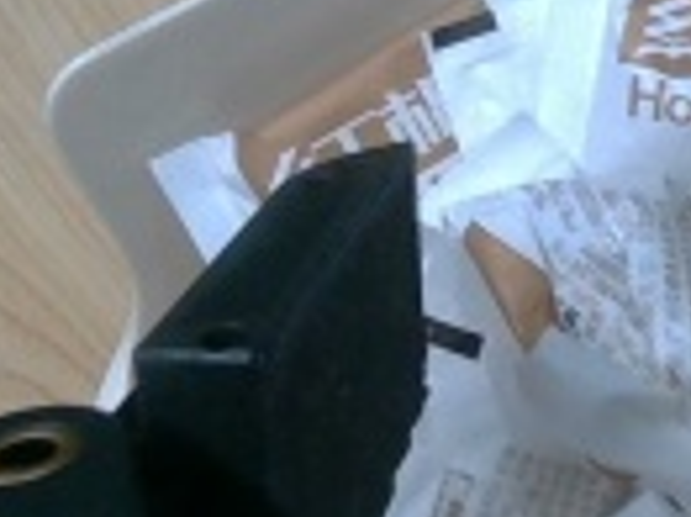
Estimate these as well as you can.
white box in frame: Y
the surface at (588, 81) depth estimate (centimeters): 15.8
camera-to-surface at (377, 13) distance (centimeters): 17.4
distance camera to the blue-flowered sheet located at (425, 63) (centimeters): not in the image
